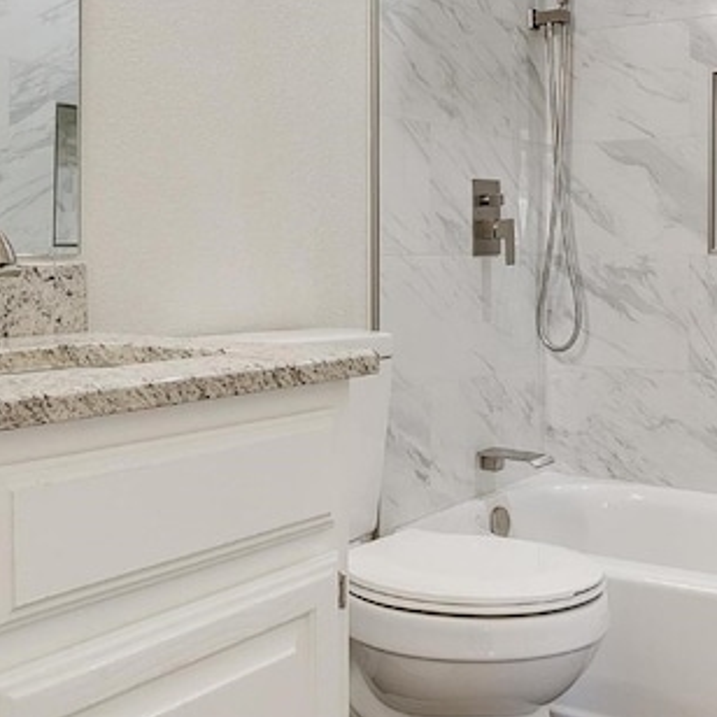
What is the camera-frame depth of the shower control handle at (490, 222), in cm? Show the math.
Opposite edges: (493, 179), (493, 259)
Actual span parallel to the image plane ≈ 19.6 cm
Span in pixels = 259 − 179 = 80 px
Focal length ≈ 1160 px
Distance from the camera = focal length × actual span ÷ span in pixels = 1160 × 19.6 ÷ 80 = 284.2 cm
